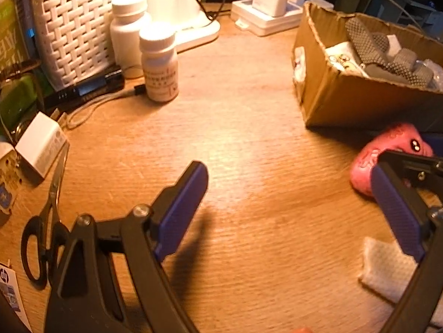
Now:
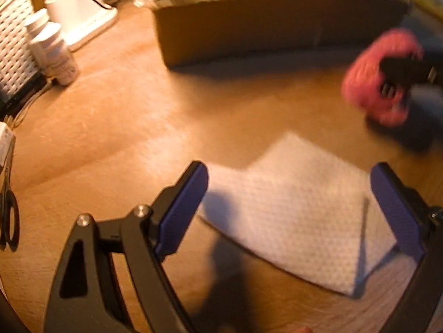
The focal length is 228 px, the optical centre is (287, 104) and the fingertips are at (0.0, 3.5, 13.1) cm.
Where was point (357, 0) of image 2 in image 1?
out of view
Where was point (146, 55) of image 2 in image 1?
[272, 100]
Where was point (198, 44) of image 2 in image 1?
[351, 114]
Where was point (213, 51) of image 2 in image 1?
[357, 122]
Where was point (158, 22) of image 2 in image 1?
[334, 88]
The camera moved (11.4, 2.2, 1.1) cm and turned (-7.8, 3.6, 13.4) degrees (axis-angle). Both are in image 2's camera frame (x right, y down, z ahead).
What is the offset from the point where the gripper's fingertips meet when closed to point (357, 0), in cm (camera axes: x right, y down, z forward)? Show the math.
In image 1: out of view, so can't triangulate
Depth by eye ≈ 18.2 cm
Right of the camera ≈ 6.3 cm
Down from the camera ≈ -9.3 cm
Offset = (right, down, depth) - fingertips = (6.3, -9.3, 18.2) - (0.0, 3.5, 13.1) = (6.3, -12.8, 5.1) cm
Would closing now pinch that exact spot? no
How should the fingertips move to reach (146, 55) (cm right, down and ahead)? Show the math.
In image 1: (272, 100)
Lens distortion: too large to triangulate
Depth by eye ≈ 19.6 cm
Right of the camera ≈ -14.4 cm
Down from the camera ≈ -5.0 cm
Offset = (right, down, depth) - fingertips = (-14.4, -5.0, 19.6) - (0.0, 3.5, 13.1) = (-14.4, -8.5, 6.5) cm
Would closing now pinch that exact spot? no
